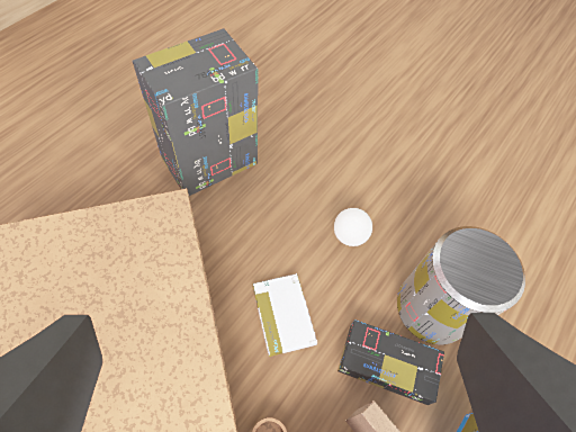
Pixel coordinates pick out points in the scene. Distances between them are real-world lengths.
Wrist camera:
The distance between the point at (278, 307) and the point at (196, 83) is 8.6in.
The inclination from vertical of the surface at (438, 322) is 0 degrees.
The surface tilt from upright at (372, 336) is 90 degrees.
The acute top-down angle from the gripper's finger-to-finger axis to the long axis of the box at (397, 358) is 20 degrees.
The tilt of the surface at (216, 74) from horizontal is 0 degrees.
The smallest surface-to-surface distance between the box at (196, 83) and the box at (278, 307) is 5.0in.
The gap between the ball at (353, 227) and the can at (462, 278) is 2.2in.
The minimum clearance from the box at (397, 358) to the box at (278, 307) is 1.0in.
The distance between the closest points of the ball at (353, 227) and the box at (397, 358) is 3.1in.
